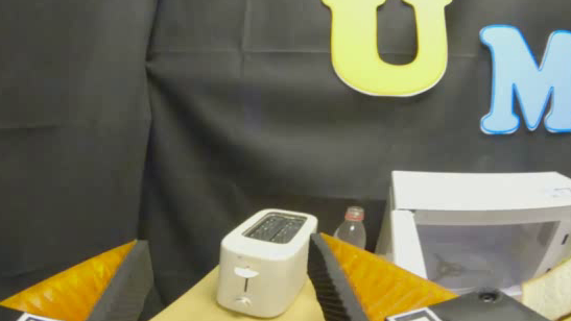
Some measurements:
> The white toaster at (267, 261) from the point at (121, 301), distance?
It's about 0.441 meters.
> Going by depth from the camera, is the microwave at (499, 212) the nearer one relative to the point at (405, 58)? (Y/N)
Y
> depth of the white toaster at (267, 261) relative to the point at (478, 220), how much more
Around 0.078 meters, I think.
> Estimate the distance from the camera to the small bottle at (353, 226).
The depth is 0.604 meters.
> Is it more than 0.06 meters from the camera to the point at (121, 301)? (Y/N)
Y
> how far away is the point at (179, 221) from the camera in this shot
1.006 meters or so.
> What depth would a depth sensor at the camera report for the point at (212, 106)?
Maybe 0.887 meters.
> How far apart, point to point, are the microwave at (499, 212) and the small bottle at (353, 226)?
They're about 0.266 meters apart.
